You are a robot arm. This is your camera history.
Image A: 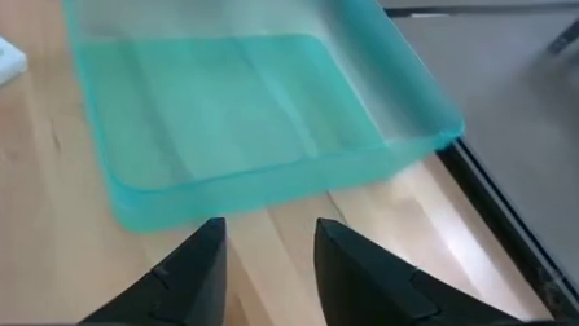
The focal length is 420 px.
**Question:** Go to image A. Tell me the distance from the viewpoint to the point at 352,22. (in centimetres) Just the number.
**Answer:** 40.6

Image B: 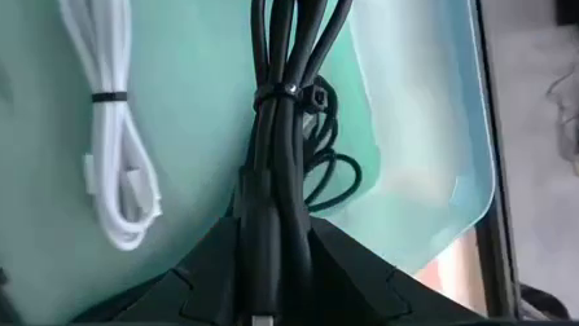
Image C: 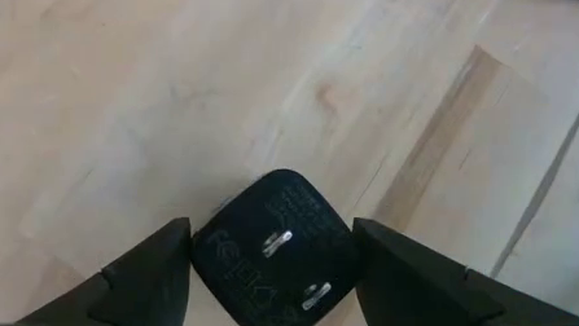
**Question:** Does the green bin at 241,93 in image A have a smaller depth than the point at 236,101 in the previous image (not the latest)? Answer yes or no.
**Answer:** no

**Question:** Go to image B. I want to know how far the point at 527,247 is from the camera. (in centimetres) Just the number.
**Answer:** 225.5

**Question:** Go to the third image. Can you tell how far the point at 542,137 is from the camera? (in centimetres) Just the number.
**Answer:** 15.5

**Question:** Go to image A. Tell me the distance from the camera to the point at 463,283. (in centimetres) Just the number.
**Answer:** 32.7

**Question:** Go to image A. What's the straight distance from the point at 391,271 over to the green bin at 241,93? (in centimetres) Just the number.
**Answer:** 28.9

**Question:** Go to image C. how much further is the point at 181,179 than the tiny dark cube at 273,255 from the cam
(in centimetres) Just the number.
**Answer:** 3.1

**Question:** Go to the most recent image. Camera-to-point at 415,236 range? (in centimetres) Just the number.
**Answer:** 14.2

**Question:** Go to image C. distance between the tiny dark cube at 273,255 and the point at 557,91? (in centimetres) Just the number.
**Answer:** 12.4

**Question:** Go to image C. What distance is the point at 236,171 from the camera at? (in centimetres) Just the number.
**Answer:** 13.0

